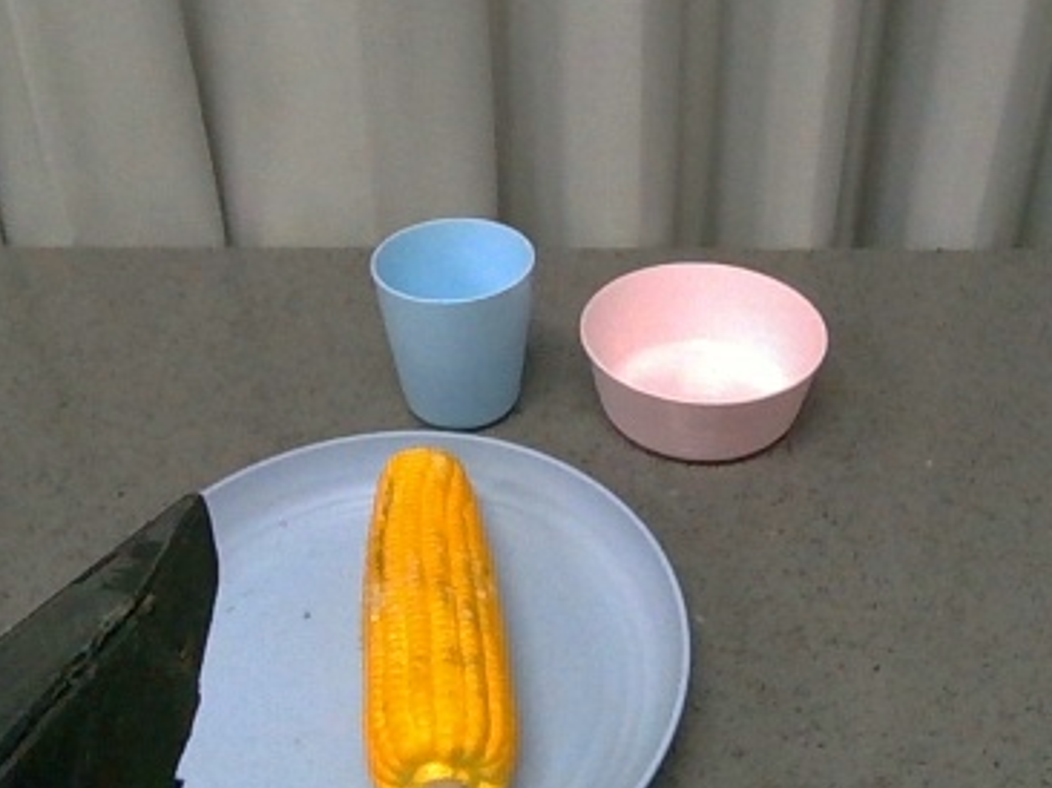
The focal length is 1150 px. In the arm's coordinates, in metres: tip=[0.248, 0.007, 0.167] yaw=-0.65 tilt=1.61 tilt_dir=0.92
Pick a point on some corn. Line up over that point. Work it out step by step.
Corn: at (438, 671)
Spot straight below the gripper: below the image
Error right in the image ≈ -0.058 m
Error up in the image ≈ 0.190 m
Image right, in the arm's axes = (cos(yaw), sin(yaw)) = (cos(-0.65), sin(-0.65)) = (0.796, -0.605)
Image up, in the arm's axes = (-sin(yaw), cos(yaw)) = (0.605, 0.796)
Move = error right * image right + error up * image up = -0.058 * (0.796, -0.605) + 0.190 * (0.605, 0.796) = (0.069, 0.186) m
Target = tip + move = (0.248, 0.007) + (0.069, 0.186) = (0.317, 0.193) m
Distance to move = sqrt(0.069^2 + 0.186^2) = 0.198 m
Lined up to begin with (within 0.02 m)? 0.198 >= 0.02, so no
